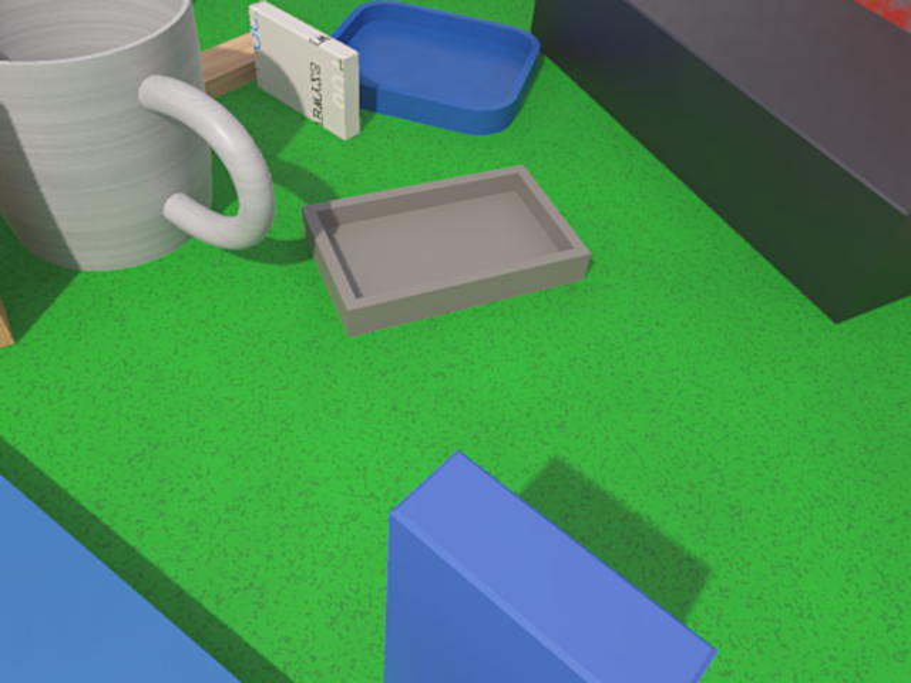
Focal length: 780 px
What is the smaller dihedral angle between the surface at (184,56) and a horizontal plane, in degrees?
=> 90 degrees
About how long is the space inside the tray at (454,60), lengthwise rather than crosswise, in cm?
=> 8.2 centimeters
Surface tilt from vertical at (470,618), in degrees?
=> 0 degrees
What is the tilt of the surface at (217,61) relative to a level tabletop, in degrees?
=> 0 degrees
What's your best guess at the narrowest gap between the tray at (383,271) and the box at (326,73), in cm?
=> 4.9 centimeters
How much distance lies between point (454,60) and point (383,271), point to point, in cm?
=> 14.5 centimeters
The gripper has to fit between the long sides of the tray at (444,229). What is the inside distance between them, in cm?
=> 4.4 centimeters
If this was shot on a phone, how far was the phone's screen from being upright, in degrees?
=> 48 degrees
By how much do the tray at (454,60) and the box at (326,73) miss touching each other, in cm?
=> 0.8 centimeters
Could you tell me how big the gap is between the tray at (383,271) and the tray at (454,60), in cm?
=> 3.8 centimeters
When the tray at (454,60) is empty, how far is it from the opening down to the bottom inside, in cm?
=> 0.8 centimeters
